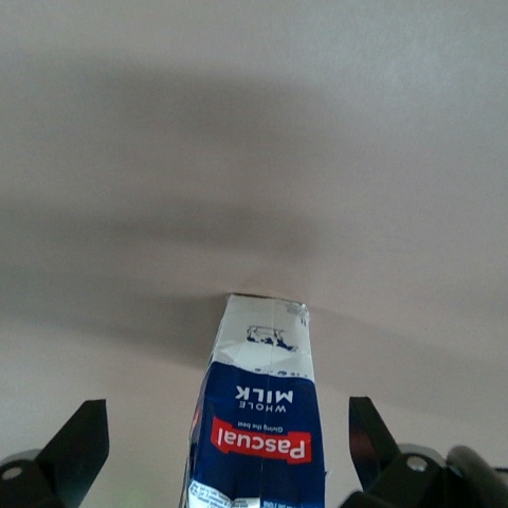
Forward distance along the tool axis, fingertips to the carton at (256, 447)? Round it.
Around 5 cm.
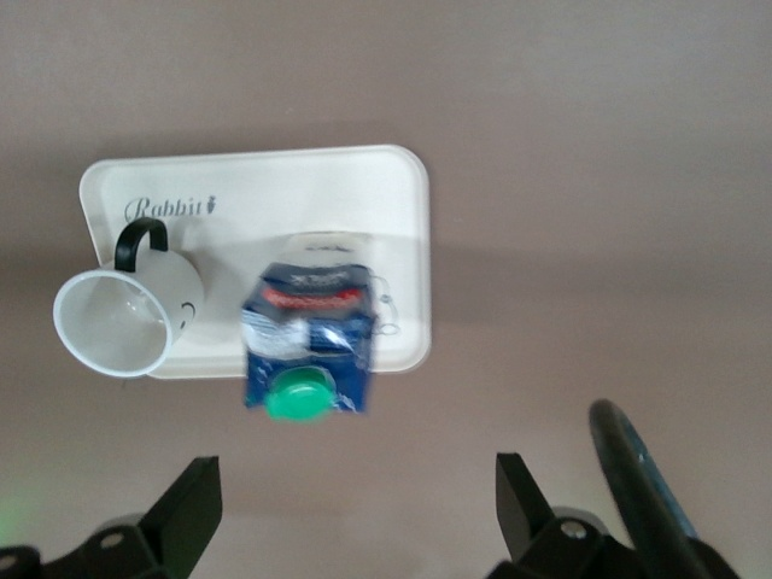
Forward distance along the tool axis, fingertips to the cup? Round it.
Around 28 cm.
